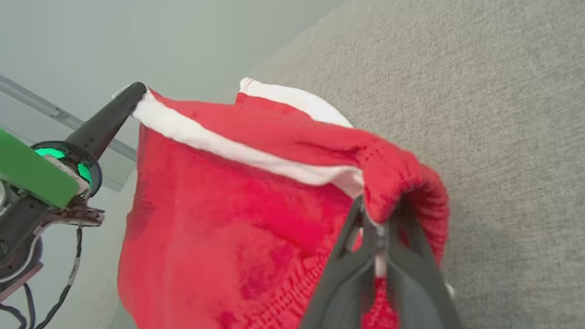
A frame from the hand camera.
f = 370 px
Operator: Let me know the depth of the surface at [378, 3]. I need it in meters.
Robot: Somewhere near 0.279 m.
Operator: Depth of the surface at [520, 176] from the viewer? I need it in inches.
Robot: The camera is 4.5 in from the surface at [520, 176].
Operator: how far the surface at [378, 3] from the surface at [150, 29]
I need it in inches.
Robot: I'd say 26.8 in.
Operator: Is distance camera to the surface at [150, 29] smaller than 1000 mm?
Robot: Yes.
